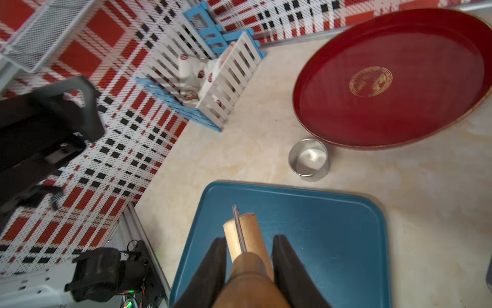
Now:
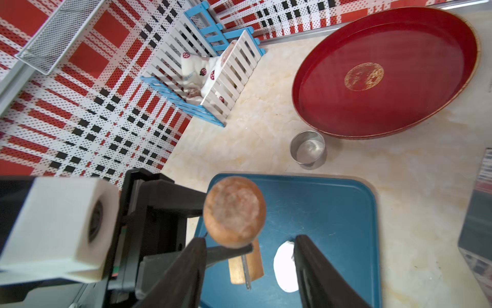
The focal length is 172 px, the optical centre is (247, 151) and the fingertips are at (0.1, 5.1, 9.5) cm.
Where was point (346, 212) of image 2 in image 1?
[351, 233]
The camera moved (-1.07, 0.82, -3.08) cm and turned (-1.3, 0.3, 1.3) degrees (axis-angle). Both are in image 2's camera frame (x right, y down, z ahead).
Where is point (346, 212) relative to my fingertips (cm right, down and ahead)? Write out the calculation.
In image 1: (351, 233)
Lens distortion: small, but non-square pixels can throw off triangulation
Depth by eye ≈ 29.2 cm
Right of the camera ≈ 16.7 cm
Down from the camera ≈ 9.7 cm
Offset = (right, down, depth) - fingertips = (16.7, 9.7, 29.2) - (0.1, 5.1, 9.5) = (16.6, 4.6, 19.7) cm
Is that point where the fingertips would close? no
